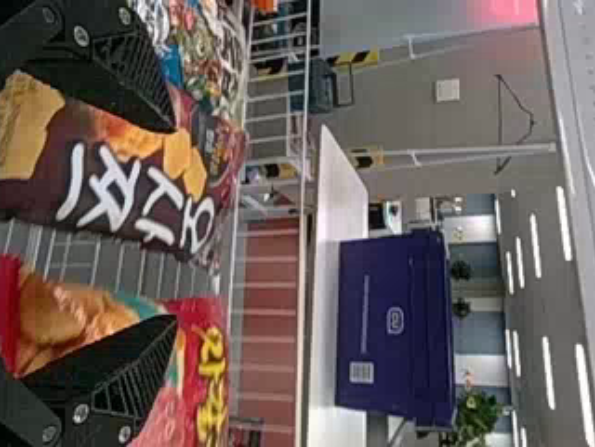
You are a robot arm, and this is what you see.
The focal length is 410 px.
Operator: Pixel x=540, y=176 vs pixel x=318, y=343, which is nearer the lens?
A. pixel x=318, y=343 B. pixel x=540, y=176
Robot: A
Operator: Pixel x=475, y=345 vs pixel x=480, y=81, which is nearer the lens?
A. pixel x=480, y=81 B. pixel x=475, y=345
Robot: A
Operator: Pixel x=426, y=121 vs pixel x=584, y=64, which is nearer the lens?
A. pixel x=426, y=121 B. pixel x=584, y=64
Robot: B
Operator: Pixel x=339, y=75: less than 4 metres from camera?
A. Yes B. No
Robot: A
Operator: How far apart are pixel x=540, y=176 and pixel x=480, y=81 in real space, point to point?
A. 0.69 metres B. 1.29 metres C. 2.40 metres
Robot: A
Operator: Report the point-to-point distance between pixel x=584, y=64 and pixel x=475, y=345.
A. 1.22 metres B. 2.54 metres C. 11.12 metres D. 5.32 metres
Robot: C
